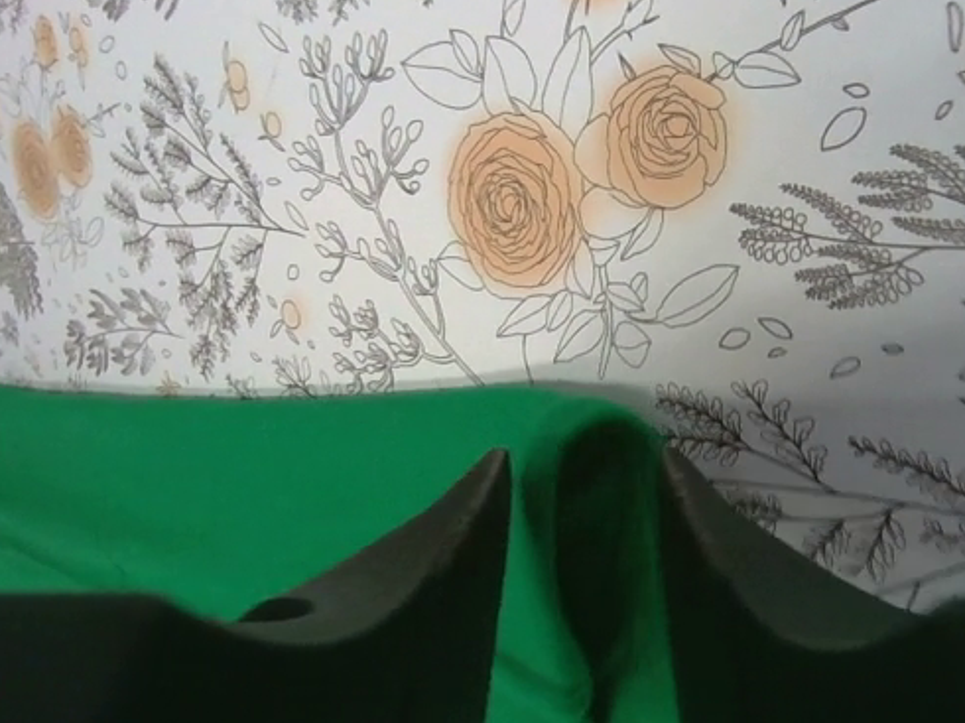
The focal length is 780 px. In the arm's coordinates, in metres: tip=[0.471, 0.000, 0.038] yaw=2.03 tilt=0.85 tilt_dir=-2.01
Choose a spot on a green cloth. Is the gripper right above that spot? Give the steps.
Green cloth: pixel (205, 503)
Where the gripper would land: (631, 440)
Error right in the image ≈ -0.176 m
Error up in the image ≈ -0.059 m
Image right, in the arm's axes = (cos(yaw), sin(yaw)) = (cos(2.03), sin(2.03)) = (-0.443, 0.896)
Image up, in the arm's axes = (-sin(yaw), cos(yaw)) = (-0.896, -0.443)
Move = error right · image right + error up · image up = -0.176 · (-0.443, 0.896) + (-0.059) · (-0.896, -0.443) = (0.131, -0.132) m
Target = tip + move = (0.471, 0.000) + (0.131, -0.132) = (0.602, -0.132) m
Distance to move = √(0.131² + (-0.132)²) = 0.186 m
Lined up (within 0.02 m)? 0.186 ≥ 0.02, so no
